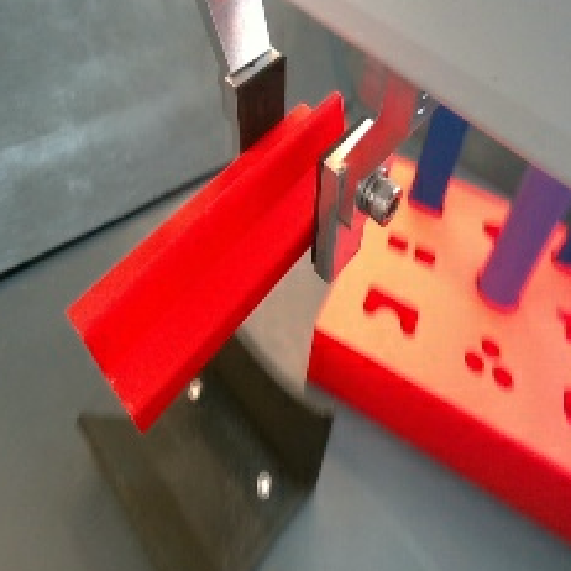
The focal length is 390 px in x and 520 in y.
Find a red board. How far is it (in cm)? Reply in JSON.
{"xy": [406, 337], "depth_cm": 28.6}
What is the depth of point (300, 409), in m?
0.236
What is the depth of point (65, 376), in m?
0.297
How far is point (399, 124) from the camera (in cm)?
11.0
